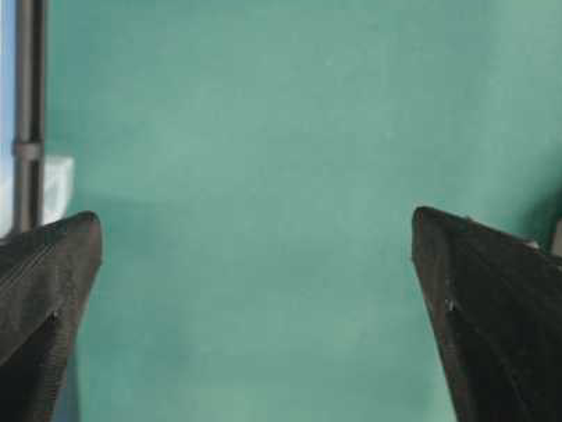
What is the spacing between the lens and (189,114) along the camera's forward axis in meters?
0.380

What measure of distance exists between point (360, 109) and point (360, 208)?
1.70 inches

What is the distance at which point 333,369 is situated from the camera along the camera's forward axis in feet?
1.361

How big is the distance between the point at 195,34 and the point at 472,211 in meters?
0.139

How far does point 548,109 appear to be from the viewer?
14.86 inches

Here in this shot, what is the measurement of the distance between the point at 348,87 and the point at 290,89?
0.024 metres

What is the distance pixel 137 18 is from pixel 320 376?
17.9 cm

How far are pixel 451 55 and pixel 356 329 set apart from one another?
5.03 inches

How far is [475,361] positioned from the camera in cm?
13.2

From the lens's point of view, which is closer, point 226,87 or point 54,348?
point 54,348

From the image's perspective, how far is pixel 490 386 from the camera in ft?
0.418

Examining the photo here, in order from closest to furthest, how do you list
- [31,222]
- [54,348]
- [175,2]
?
[54,348]
[31,222]
[175,2]

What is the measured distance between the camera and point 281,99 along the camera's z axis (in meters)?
0.378

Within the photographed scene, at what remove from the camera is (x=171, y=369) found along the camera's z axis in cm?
41.6

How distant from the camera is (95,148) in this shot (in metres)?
0.385

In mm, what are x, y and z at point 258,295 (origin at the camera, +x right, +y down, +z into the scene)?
(-10, 38, 405)

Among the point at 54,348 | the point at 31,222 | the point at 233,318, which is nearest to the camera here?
the point at 54,348

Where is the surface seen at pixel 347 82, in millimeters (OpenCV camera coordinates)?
(27, -53, 375)

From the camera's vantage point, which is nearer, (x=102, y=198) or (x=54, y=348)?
(x=54, y=348)

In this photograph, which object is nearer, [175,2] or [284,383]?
[175,2]

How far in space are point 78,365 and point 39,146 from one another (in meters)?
0.162

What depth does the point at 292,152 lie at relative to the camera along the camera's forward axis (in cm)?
38.5

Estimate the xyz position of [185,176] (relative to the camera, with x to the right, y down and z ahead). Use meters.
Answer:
(-0.041, -0.015, 0.388)
